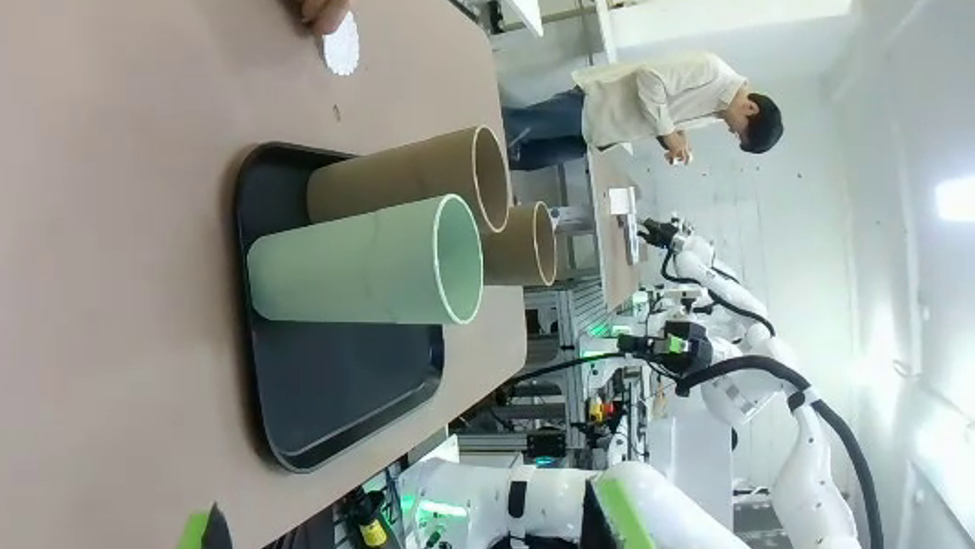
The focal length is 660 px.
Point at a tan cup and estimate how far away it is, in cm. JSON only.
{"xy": [460, 163], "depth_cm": 48.6}
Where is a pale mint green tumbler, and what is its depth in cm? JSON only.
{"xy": [403, 264], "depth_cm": 40.8}
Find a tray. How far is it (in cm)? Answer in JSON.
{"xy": [330, 383], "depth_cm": 57.1}
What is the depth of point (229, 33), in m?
0.489
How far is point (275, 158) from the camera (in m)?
0.523
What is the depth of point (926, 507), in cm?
229.7
